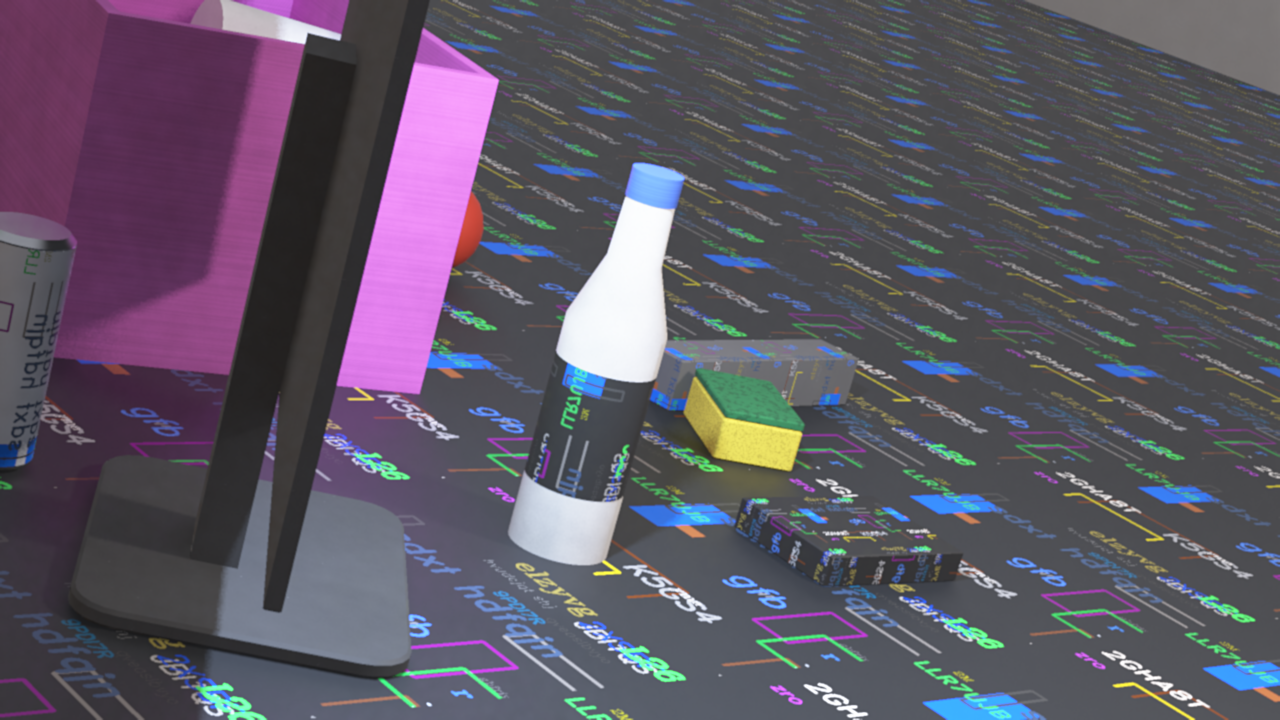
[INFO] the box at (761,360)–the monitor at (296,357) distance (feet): 2
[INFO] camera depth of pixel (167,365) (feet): 5
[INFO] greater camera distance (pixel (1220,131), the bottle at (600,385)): pixel (1220,131)
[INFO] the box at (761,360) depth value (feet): 6
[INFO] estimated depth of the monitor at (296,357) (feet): 4
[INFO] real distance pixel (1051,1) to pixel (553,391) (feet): 14
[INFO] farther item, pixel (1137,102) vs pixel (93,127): pixel (1137,102)
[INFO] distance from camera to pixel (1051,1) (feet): 18
